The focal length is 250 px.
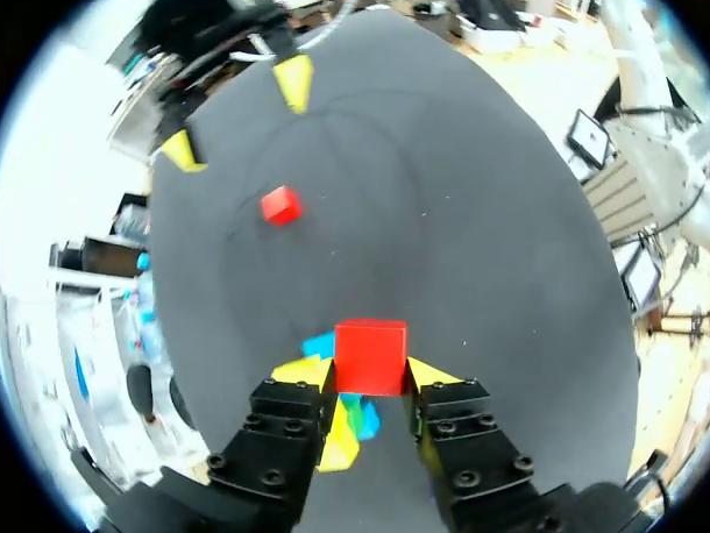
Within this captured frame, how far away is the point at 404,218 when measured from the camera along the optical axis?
246mm

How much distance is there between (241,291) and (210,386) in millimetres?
170

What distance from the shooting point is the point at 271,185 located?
298mm

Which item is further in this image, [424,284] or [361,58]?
[361,58]

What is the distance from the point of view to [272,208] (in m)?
0.256

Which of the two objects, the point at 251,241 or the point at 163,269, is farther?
the point at 163,269

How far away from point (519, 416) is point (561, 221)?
0.722 ft

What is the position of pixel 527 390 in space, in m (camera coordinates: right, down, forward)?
(0.180, 0.132, 0.186)

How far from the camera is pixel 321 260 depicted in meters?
0.265

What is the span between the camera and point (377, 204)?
0.255m

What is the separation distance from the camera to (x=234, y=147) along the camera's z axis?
0.334 m

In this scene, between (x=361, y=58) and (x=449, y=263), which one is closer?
(x=449, y=263)

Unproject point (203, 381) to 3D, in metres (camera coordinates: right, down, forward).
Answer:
(-0.241, 0.178, 0.300)

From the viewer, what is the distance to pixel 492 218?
0.220 metres

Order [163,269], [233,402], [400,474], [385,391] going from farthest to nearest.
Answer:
[163,269]
[233,402]
[400,474]
[385,391]

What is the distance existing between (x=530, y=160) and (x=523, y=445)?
33.5cm

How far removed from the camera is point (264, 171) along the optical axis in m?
0.305

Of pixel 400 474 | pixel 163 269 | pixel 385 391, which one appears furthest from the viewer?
pixel 163 269

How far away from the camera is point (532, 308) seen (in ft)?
0.649

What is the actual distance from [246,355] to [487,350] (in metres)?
0.283

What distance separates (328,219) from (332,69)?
272mm

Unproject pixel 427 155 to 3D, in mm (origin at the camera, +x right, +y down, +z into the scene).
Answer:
(80, -125, 246)

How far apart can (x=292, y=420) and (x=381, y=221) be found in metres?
0.214
